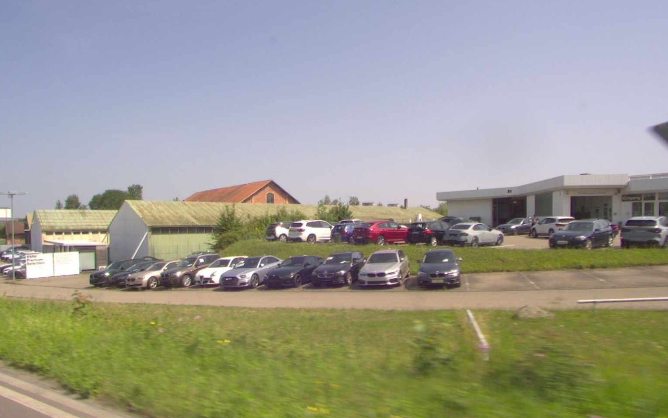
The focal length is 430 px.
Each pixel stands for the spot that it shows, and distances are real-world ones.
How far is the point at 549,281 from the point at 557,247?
505cm

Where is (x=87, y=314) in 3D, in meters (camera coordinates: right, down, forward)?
(-4.53, 1.84, 7.51)

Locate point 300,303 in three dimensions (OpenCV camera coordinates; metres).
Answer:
(-1.29, 3.40, 15.82)

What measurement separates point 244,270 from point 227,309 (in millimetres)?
7318

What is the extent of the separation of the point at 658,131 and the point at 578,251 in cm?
2065

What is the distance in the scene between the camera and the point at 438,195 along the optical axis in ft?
216

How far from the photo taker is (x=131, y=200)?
167 ft

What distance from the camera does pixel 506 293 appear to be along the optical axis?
16.0m

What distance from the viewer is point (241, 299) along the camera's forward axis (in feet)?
58.4

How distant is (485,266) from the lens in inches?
858

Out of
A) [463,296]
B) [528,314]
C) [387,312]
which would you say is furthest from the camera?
[463,296]

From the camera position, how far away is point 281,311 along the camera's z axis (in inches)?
539

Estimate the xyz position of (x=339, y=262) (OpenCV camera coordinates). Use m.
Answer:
(0.25, 2.55, 21.13)

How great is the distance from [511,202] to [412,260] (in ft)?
151

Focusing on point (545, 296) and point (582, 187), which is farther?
point (582, 187)

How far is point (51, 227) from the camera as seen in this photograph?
70.2 meters

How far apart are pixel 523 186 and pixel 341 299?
45269 mm

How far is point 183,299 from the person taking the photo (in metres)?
18.7

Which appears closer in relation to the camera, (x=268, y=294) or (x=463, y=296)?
(x=463, y=296)

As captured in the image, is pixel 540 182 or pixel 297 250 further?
pixel 540 182

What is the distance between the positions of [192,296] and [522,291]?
14.3 m

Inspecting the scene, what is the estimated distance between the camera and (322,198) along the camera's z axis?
4654 centimetres

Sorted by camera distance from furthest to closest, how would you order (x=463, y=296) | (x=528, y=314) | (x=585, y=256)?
(x=585, y=256)
(x=463, y=296)
(x=528, y=314)
